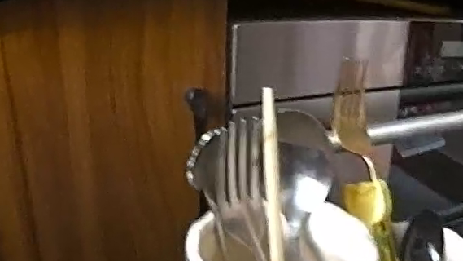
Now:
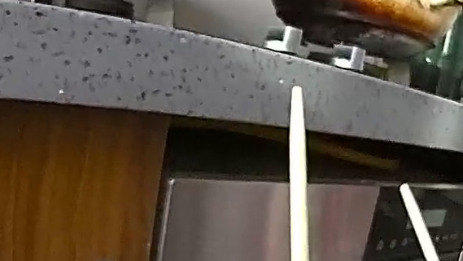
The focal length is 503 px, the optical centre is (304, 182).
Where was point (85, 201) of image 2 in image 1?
[174, 46]
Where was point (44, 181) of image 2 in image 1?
[144, 36]
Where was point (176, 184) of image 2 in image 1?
[239, 28]
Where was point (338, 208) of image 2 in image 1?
[374, 39]
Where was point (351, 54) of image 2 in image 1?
out of view
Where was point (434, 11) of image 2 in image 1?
out of view
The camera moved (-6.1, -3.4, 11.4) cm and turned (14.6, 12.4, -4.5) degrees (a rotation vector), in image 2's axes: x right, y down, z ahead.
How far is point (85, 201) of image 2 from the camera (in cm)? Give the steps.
In image 1: (174, 46)
Lens distortion: too large to triangulate
Estimated depth ≈ 26.2 cm
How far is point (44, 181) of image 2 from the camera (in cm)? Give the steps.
In image 1: (144, 36)
Lens distortion: too large to triangulate
Estimated depth ≈ 24.3 cm
